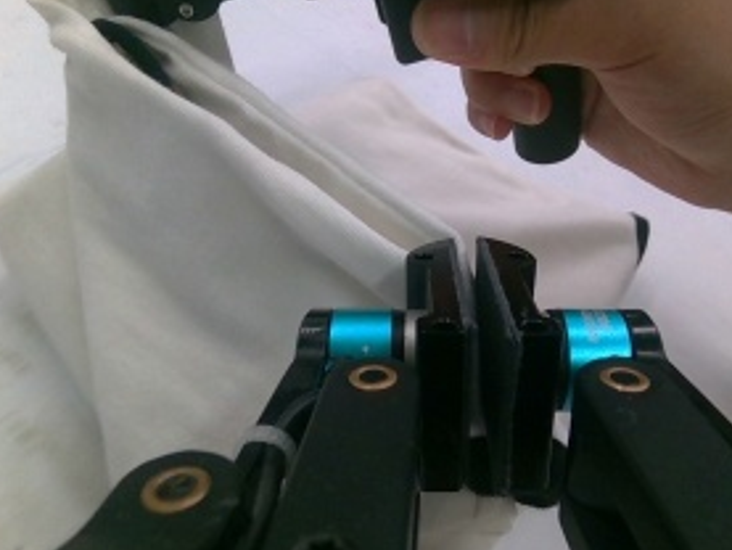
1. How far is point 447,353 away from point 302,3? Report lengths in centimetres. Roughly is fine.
~34 centimetres.
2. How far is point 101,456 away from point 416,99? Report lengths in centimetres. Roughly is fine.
~25 centimetres.
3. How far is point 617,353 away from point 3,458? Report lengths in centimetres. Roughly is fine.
~16 centimetres.
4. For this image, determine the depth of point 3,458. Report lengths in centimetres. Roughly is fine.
~16 centimetres.
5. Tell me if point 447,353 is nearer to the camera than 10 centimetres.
Yes.
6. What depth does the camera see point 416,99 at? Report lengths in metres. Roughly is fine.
~0.33 metres.
